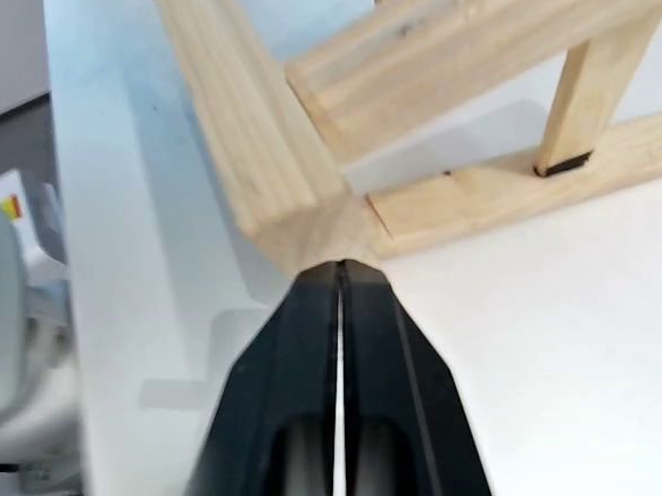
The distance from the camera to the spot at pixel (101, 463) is 7.2 in.
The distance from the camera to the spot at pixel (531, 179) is 7.8 in.
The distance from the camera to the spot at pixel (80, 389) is 8.0 in.
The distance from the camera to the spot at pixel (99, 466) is 7.2 in.
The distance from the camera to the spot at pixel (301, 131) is 3.9 in.
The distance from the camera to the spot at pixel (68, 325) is 8.6 in.
